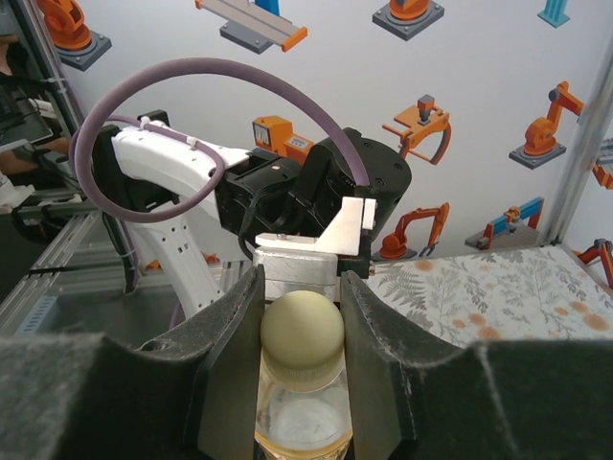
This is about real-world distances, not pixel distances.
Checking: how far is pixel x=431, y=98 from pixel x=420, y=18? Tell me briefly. Around 14.5 cm.
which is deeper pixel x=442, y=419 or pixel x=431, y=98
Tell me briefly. pixel x=431, y=98
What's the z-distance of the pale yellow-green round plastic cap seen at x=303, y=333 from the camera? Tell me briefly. It's 12.4 cm away.
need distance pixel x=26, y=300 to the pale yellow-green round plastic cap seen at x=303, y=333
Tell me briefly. Straight line: 98.2 cm.
